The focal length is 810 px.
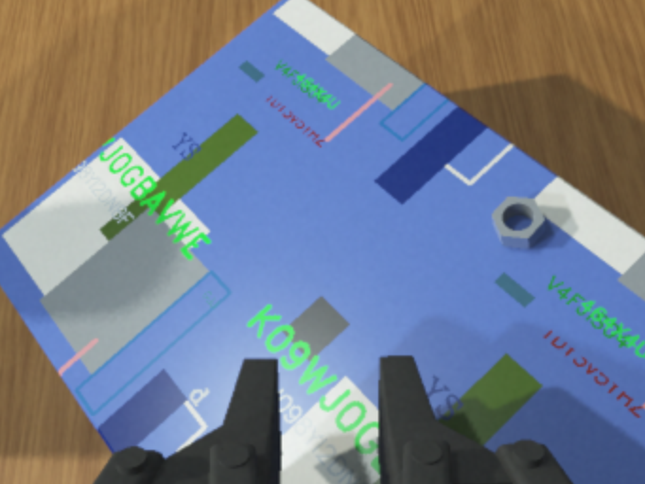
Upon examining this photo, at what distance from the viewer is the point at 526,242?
0.168 m

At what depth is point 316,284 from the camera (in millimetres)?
180

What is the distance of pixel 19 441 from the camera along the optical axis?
0.248 m

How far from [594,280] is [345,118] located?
72 mm

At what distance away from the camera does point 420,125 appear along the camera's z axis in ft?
0.633

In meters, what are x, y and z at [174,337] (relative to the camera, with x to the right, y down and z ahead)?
(-0.033, 0.021, 0.183)

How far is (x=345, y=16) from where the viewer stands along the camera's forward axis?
29.6 cm

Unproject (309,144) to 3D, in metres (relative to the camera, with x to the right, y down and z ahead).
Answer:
(-0.003, -0.024, 0.199)

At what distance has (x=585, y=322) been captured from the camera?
0.527ft

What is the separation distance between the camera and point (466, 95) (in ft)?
0.870

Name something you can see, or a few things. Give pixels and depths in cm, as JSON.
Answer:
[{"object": "box", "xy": [547, 343], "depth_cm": 16.1}, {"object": "nut", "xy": [519, 208], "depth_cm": 17.3}]

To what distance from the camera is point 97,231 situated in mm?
203
